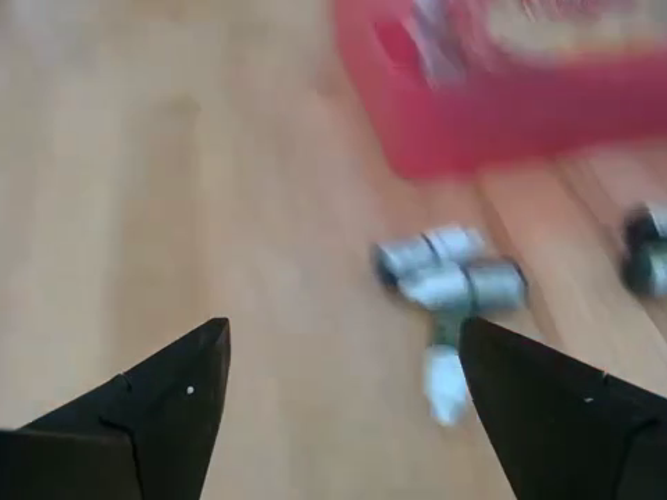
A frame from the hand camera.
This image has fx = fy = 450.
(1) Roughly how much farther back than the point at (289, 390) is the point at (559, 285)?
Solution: Depth difference is 2.8cm.
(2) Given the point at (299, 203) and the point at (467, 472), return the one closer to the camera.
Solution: That's the point at (467, 472).
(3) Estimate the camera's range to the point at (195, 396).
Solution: Looks like 7.9cm.
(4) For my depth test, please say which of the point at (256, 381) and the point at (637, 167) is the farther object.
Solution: Probably the point at (637, 167).
